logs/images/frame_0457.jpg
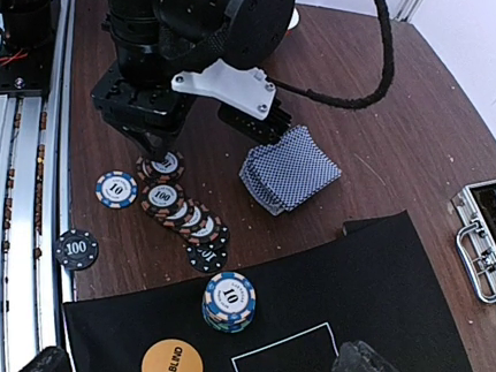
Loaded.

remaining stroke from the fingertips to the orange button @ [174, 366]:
13 cm
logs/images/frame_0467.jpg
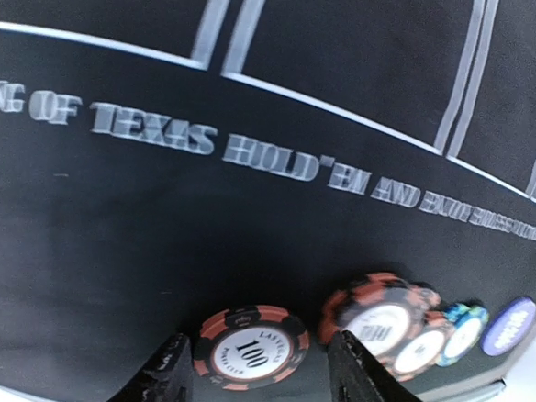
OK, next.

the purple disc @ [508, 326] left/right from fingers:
16 cm right
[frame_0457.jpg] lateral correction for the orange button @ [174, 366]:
left
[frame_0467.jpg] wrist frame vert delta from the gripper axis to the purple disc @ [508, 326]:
6 cm down
